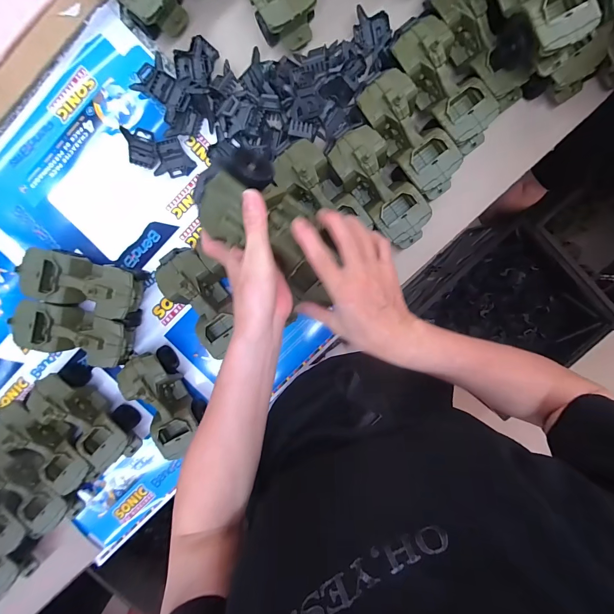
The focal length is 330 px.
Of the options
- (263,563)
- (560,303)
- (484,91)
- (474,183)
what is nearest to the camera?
(263,563)

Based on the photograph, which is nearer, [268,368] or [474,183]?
[268,368]

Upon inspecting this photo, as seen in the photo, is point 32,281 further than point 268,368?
Yes

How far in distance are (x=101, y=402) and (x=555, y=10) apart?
0.87 m

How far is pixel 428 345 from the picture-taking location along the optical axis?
0.32 m

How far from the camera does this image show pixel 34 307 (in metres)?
0.50

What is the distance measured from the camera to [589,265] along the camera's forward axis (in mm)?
1175

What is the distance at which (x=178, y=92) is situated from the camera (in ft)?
1.64

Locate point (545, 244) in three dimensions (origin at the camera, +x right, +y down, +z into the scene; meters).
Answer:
(0.662, -0.173, 0.903)

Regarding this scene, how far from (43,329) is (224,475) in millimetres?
406

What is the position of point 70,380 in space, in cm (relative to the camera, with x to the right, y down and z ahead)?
(-41.0, 12.7, 56.3)

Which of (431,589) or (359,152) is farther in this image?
(359,152)

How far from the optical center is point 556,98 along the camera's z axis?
1.591 ft

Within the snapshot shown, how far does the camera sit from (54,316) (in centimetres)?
50.6

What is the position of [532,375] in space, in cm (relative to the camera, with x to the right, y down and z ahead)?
(21.8, 6.7, 31.5)

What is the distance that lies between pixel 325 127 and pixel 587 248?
1.14 metres

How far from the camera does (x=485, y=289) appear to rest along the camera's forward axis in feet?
3.35

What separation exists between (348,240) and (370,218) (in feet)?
0.65

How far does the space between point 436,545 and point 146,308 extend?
0.53 meters

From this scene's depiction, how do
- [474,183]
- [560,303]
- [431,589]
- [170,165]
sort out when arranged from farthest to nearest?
[474,183] > [560,303] > [170,165] > [431,589]

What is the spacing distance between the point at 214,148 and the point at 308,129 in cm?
15.8

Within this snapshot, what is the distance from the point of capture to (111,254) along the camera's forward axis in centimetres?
55.9

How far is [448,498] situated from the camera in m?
0.20
